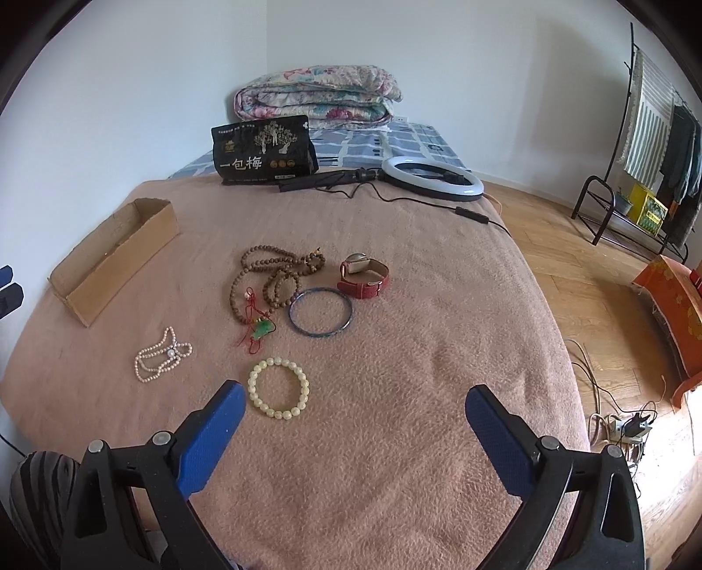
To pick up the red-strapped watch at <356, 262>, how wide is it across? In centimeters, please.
6.0 centimeters.
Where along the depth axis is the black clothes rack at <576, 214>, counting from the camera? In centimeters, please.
132.2 centimeters.
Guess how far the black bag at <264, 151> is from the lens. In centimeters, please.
49.2 centimeters.
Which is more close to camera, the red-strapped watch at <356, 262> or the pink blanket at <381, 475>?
The pink blanket.
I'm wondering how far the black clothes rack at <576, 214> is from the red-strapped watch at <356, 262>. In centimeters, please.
193.0 centimeters.
